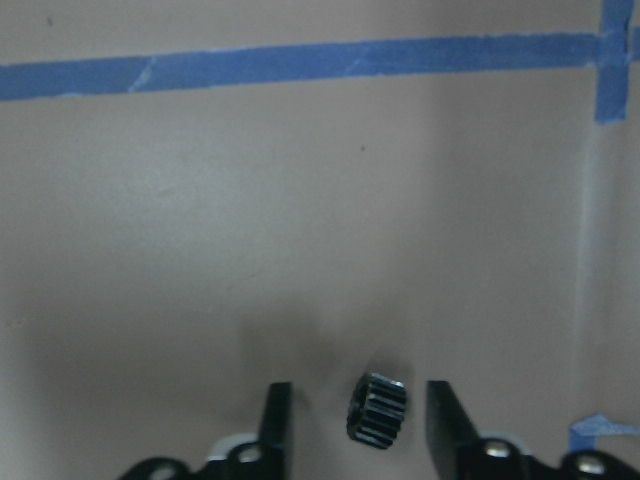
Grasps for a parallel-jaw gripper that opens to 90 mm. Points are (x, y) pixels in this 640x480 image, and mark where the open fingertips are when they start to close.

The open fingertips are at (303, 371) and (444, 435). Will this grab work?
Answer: Yes

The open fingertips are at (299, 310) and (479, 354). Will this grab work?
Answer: No

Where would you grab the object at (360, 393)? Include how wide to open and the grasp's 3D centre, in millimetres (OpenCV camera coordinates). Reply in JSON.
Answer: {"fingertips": [[326, 383], [424, 421]], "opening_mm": 37, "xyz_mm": [18, 55, 158]}

